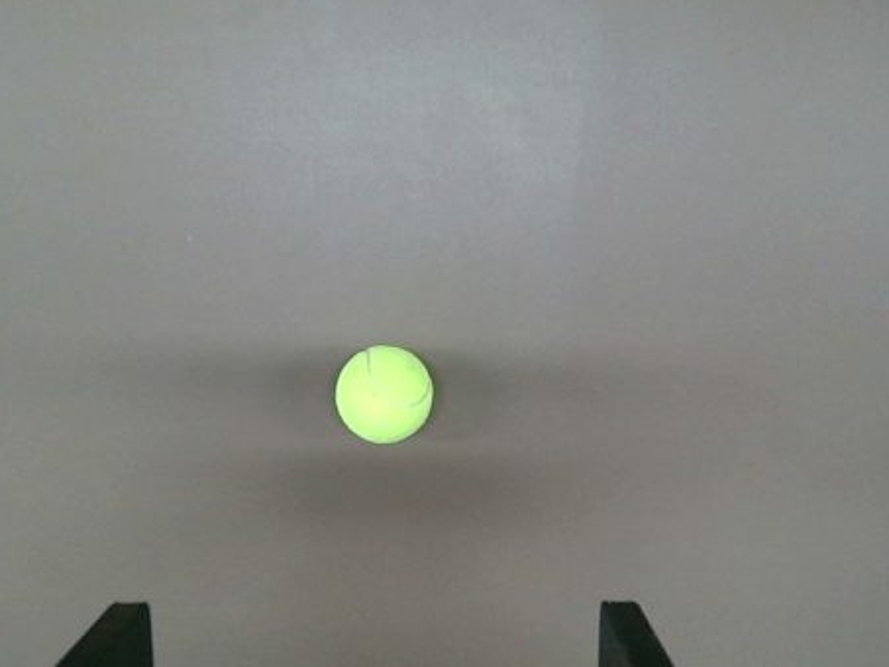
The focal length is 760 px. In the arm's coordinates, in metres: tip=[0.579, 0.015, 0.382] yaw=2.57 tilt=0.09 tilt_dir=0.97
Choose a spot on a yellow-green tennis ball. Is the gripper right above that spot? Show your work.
Yellow-green tennis ball: pixel (383, 385)
Where the gripper would land: (412, 324)
Offset right in the image ~ -0.016 m
Offset up in the image ~ -0.022 m
Image right, in the arm's axes = (cos(yaw), sin(yaw)) = (cos(2.57), sin(2.57)) = (-0.841, 0.541)
Image up, in the arm's axes = (-sin(yaw), cos(yaw)) = (-0.541, -0.841)
Move = offset right * image right + offset up * image up = -0.016 * (-0.841, 0.541) + (-0.022) * (-0.541, -0.841) = (0.025, 0.010) m
Goal = tip + move = (0.579, 0.015) + (0.025, 0.010) = (0.604, 0.025) m
Distance to move = sqrt(0.025**2 + 0.010**2) = 0.027 m
Lined up (within 0.02 m)? 0.027 >= 0.02, so no
